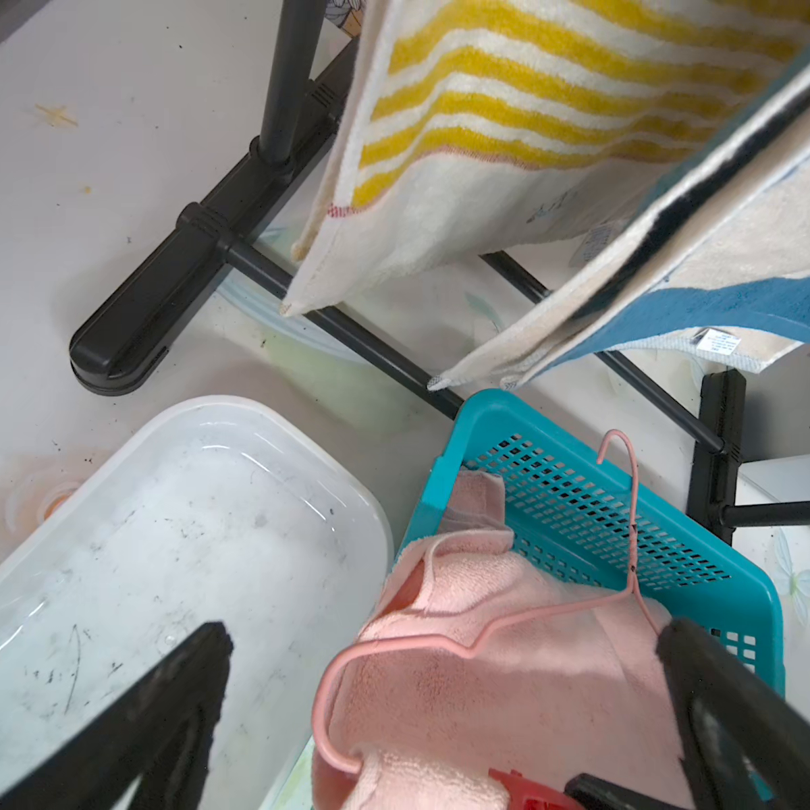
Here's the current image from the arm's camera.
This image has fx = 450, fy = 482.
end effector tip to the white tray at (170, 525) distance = 26.2 cm.
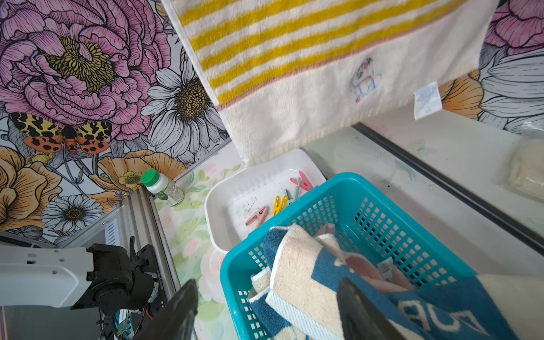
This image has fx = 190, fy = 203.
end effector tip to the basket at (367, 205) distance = 25.6 cm.
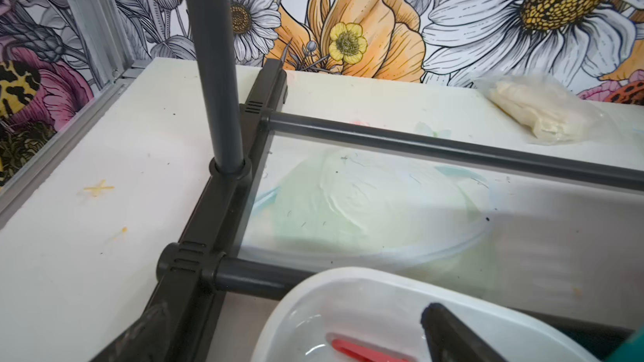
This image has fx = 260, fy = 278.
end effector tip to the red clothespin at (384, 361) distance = 8.9 cm.
